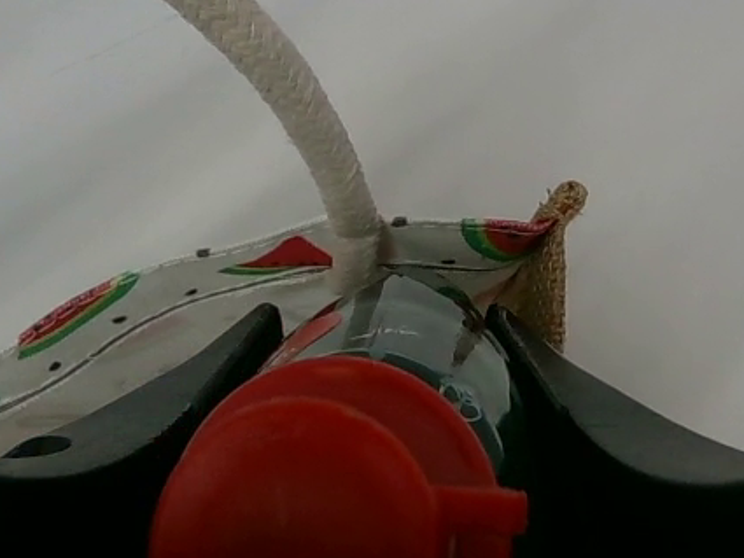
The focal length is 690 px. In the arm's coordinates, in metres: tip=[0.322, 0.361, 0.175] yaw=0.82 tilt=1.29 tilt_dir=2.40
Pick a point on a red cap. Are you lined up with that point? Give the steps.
Red cap: at (335, 518)
Going straight down, the gripper lands at: (399, 418)
Offset right in the image ≈ -0.001 m
Offset up in the image ≈ -0.042 m
Image right, in the arm's axes = (cos(yaw), sin(yaw)) = (cos(0.82), sin(0.82)) = (0.682, 0.731)
Image up, in the arm's axes = (-sin(yaw), cos(yaw)) = (-0.731, 0.682)
Move = offset right * image right + offset up * image up = -0.001 * (0.682, 0.731) + (-0.042) * (-0.731, 0.682) = (0.030, -0.029) m
New position = tip + move = (0.322, 0.361) + (0.030, -0.029) = (0.352, 0.332) m
Distance to move = sqrt(0.030^2 + (-0.029)^2) = 0.042 m
Lined up (within 0.02 m)? 0.042 >= 0.02, so no
